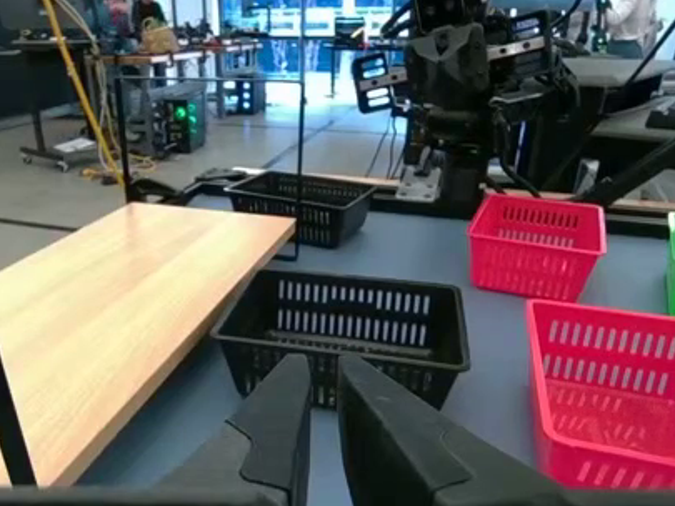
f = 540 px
Suppose a fan blew on the red basket located at column 539, row 245 from the side that faces away from the centre of the picture. Which way would it get pushed, left or right?
(A) right
(B) left
B
If the camera had to dodge the red basket located at column 539, row 245, which way should it dodge, left or right?
(A) left
(B) right
A
